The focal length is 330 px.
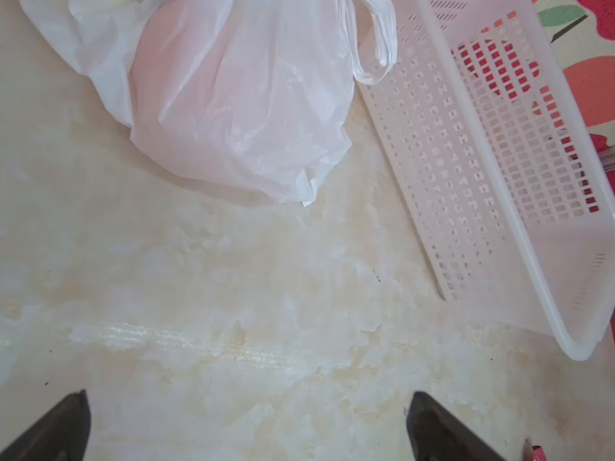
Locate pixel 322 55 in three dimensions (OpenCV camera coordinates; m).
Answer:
(0.007, -0.097, 0.198)

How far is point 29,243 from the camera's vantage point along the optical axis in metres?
0.159

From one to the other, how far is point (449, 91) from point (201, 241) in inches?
8.86

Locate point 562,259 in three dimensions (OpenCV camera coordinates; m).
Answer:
(0.290, 0.031, 0.450)

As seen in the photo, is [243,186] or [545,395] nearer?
[243,186]

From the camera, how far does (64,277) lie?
16.8cm

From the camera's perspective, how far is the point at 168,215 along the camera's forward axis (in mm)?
214

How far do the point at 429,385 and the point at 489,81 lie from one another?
367mm

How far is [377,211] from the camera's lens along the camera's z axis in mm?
357

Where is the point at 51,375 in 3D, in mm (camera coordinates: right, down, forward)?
(-138, 73, 156)

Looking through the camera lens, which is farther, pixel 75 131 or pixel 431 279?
pixel 431 279

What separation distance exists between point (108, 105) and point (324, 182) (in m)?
0.195

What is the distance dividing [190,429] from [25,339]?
108 mm

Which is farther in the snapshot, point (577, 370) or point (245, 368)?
point (577, 370)

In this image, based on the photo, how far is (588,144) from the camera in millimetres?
454

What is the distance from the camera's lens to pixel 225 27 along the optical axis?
16.8 cm

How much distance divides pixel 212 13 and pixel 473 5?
407 millimetres

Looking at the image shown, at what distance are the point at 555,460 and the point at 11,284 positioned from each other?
602 millimetres

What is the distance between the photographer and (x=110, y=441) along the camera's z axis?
16.9 cm

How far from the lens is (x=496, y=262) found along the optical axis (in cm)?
31.6

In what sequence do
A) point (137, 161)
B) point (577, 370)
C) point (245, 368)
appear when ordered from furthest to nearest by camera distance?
point (577, 370), point (245, 368), point (137, 161)

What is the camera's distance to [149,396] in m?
0.186

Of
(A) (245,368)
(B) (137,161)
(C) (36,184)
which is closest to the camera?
(C) (36,184)
